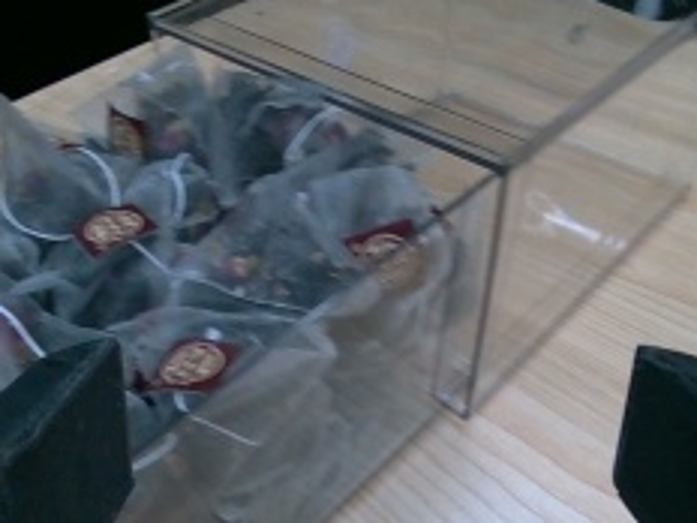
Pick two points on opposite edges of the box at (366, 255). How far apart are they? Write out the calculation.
Real size ≈ 17.9 cm
Endpoints: (154, 34), (494, 387)
Size in pixels = √((494 - 154)² + (387 - 34)²) = 490 px
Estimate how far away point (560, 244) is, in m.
0.223
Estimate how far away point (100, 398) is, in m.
0.088
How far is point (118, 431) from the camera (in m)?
0.094
